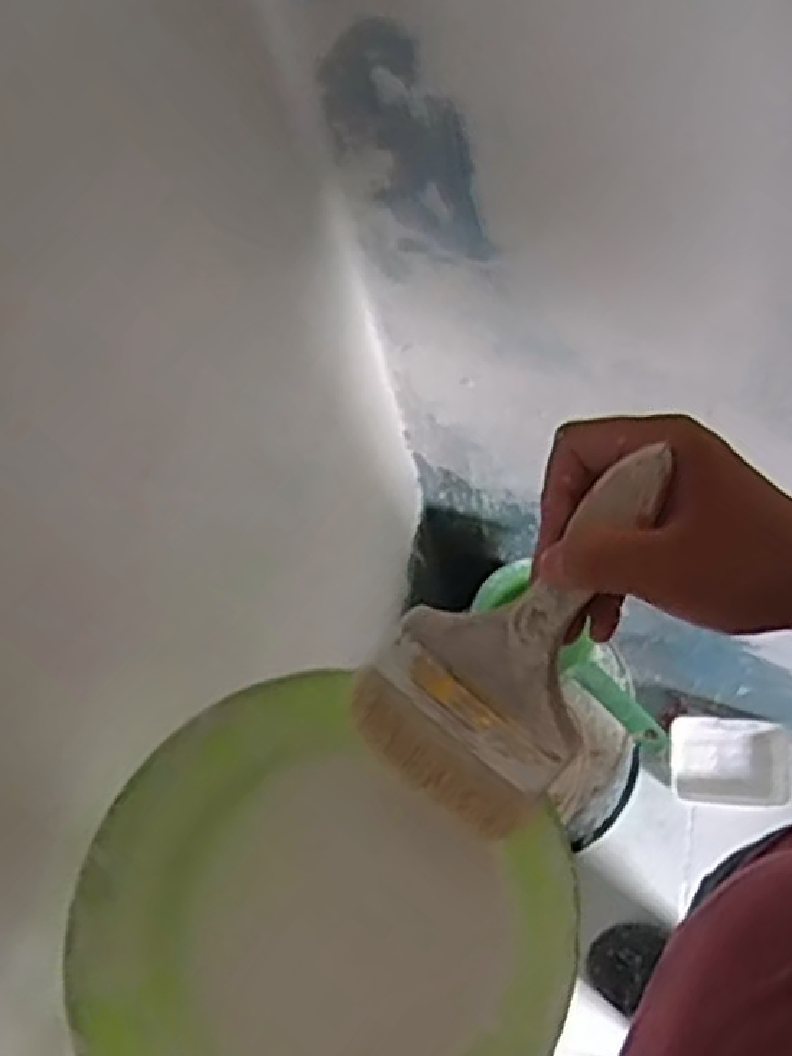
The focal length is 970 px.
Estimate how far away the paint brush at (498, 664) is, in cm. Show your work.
Edges: (670, 449), (412, 784)
True span across the line of sight ≈ 17.5 cm
Span in the image = sqrt((670 - 412)^2 + (784 - 449)^2) = 423 px
Depth = focal length * true span / span in the image = 970 * 17.5 / 423 = 40.1 cm
